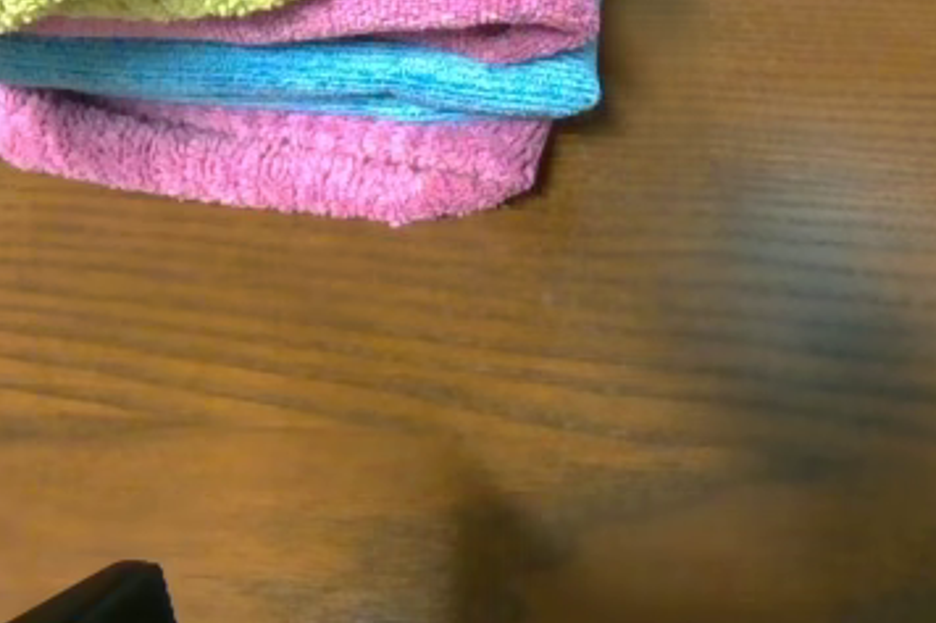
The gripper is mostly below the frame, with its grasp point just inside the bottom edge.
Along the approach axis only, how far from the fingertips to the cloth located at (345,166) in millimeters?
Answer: About 134 mm.
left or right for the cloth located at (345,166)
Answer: It's left for the cloth located at (345,166).
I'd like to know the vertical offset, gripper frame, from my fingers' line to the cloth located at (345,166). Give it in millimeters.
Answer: Jog 8 mm up.
